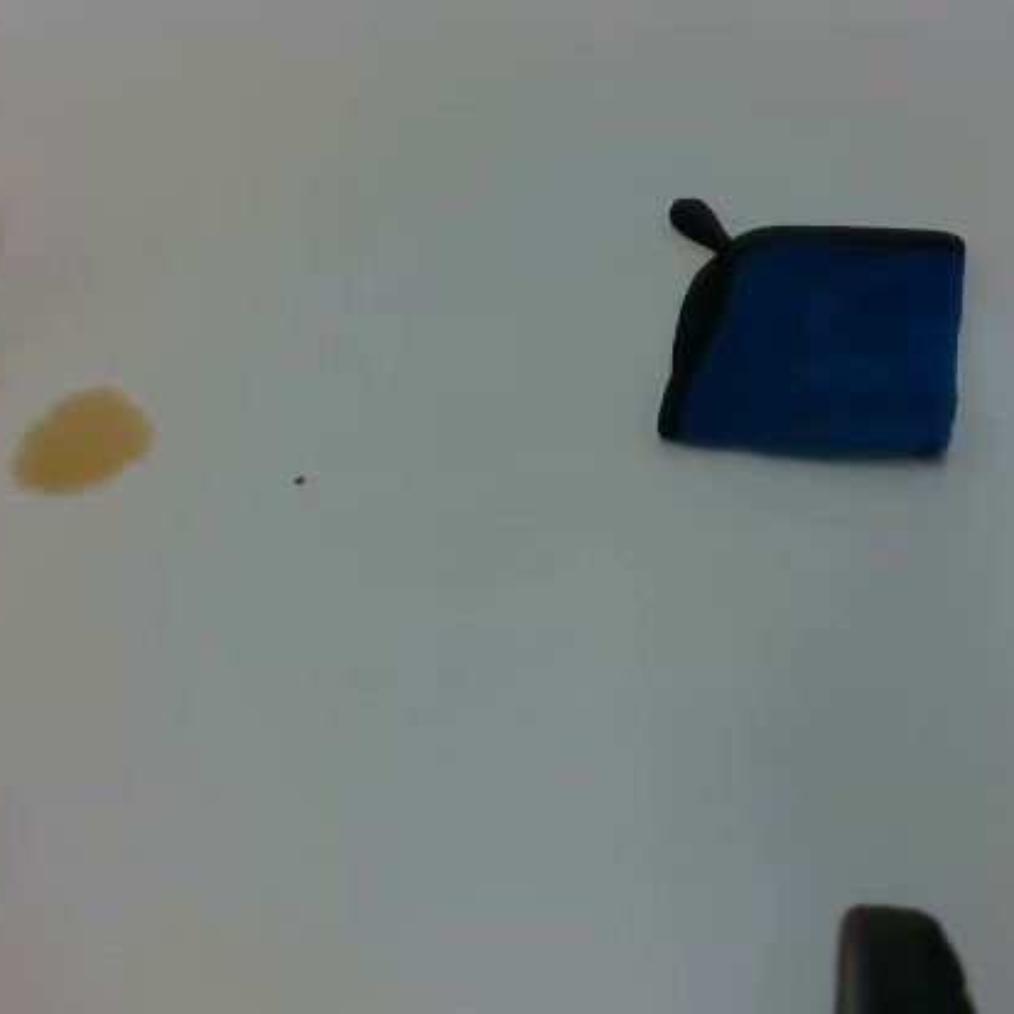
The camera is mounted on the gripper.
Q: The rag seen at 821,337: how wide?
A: around 0.112 meters
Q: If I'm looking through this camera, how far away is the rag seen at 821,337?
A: around 0.597 meters
